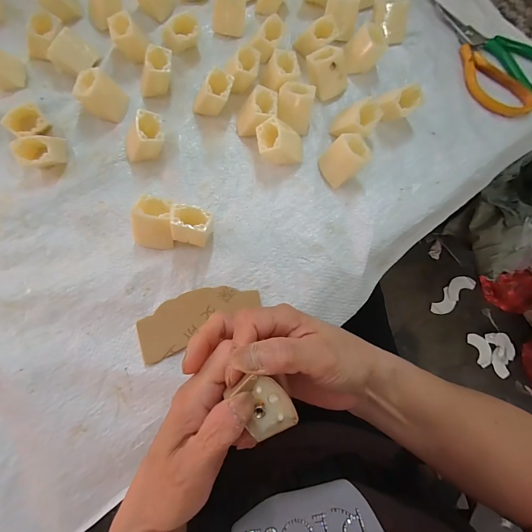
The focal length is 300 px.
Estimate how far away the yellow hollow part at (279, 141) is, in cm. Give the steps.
Edge pixels: (277, 117), (277, 165)
Physical size: about 4.9 cm
Size in pixels = 165 - 117 = 48 px
Distance = focal length * physical size / size in pixels = 300 * 4.9 / 48 = 30.6 cm
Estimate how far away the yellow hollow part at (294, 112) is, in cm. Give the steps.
Edge pixels: (300, 82), (300, 135)
Physical size: about 5.7 cm
Size in pixels = 135 - 82 = 53 px
Distance = focal length * physical size / size in pixels = 300 * 5.7 / 53 = 32.3 cm
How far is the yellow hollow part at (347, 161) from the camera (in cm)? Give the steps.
Edge pixels: (322, 177), (365, 141)
Physical size: about 5.7 cm
Size in pixels = sqrt((365 - 322)^2 + (177 - 141)^2) = 56 px
Distance = focal length * physical size / size in pixels = 300 * 5.7 / 56 = 30.5 cm
